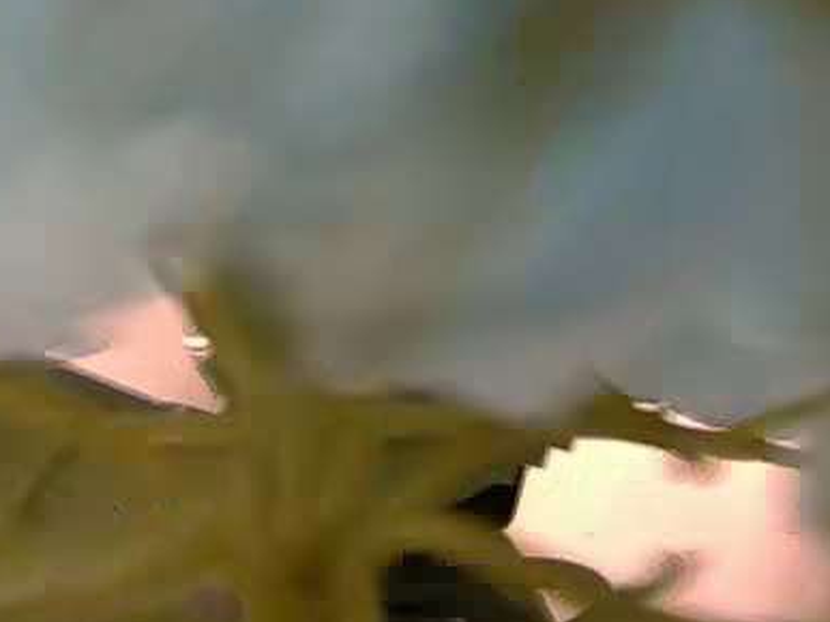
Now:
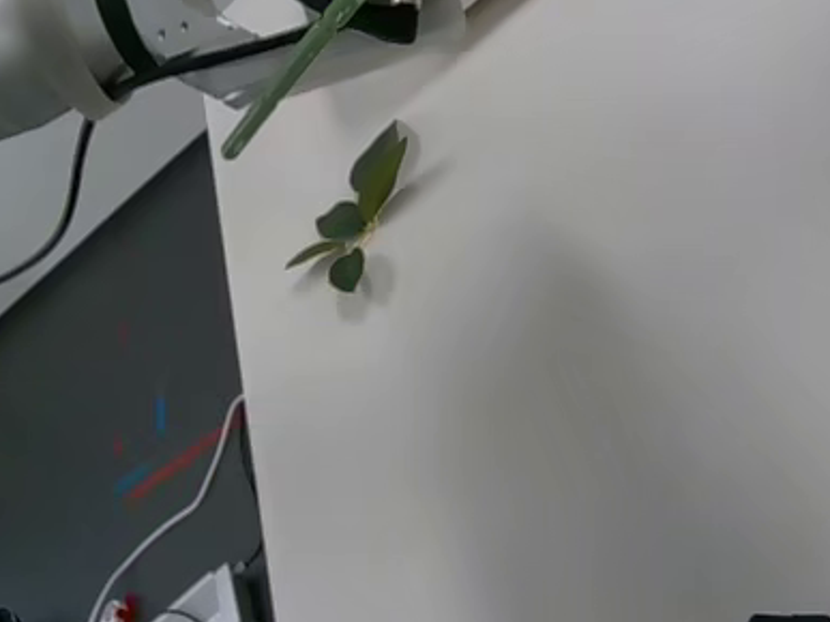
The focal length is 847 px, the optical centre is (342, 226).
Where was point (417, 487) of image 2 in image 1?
out of view
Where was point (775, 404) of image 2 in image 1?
out of view
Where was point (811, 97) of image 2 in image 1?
out of view
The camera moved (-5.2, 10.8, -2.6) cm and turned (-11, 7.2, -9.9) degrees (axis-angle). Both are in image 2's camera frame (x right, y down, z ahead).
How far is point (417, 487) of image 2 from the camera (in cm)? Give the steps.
Same point in image 1: out of view, so can't triangulate
Depth by eye: about 42.1 cm
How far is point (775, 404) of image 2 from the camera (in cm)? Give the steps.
Same point in image 1: out of view, so can't triangulate
Depth by eye: about 32.7 cm
